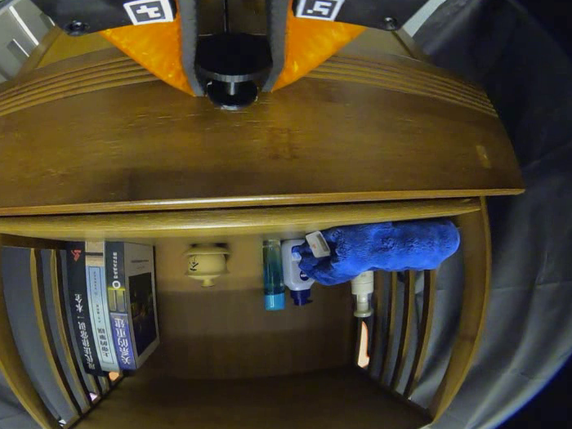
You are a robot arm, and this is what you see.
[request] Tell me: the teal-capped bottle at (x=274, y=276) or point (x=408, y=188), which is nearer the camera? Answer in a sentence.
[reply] Checking the teal-capped bottle at (x=274, y=276) against point (x=408, y=188), the one with less depth is point (x=408, y=188).
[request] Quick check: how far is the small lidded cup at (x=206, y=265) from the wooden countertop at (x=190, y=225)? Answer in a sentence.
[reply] The real-world distance between the small lidded cup at (x=206, y=265) and the wooden countertop at (x=190, y=225) is approximately 282 mm.
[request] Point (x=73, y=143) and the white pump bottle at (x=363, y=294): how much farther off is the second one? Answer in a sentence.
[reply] The white pump bottle at (x=363, y=294) is more remote from the camera than point (x=73, y=143) by 357 mm.
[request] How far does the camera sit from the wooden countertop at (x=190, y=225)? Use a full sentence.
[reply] The distance from the camera to the wooden countertop at (x=190, y=225) comes out to 186 mm.
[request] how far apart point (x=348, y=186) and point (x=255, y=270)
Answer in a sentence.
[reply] Taking depth into account, point (x=348, y=186) and point (x=255, y=270) are 427 mm apart.
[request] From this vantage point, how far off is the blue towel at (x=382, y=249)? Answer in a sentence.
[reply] Along the camera's viewing axis, the blue towel at (x=382, y=249) is 256 mm out.
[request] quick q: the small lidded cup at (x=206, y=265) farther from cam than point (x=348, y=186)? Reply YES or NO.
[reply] YES
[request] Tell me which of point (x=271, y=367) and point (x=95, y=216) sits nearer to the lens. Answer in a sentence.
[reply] Of point (x=271, y=367) and point (x=95, y=216), nearest the camera position is point (x=95, y=216).
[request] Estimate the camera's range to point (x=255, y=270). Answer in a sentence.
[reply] In this image, the depth of point (x=255, y=270) is roughly 547 mm.
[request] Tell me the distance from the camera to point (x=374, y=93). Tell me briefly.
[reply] The distance from the camera to point (x=374, y=93) is 174 mm.
